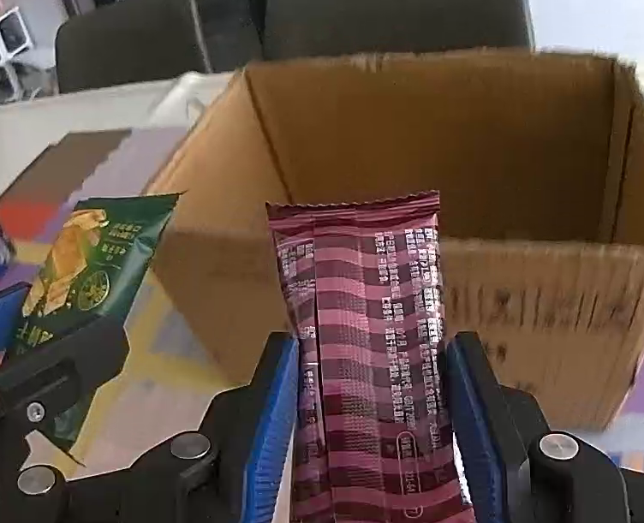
Tell which is farther away: pixel [324, 39] or pixel [386, 282]. -> Pixel [324, 39].
Can you estimate how far pixel [199, 374] is from pixel [223, 184]? -> Approximately 134 millimeters.
I'd like the distance from the camera to pixel [199, 374]. -> Approximately 354 millimeters.
How far is pixel [378, 86] from pixel [215, 79]? -> Approximately 501 millimeters.
Please compare pixel [215, 79] and pixel [223, 184] and say which is nearer to the camera. -> Pixel [223, 184].
Tell me the distance from the viewpoint to pixel [253, 213]. -> Approximately 347 millimeters.
How far from the camera would you say pixel [378, 86] is? -> Approximately 298 millimeters.
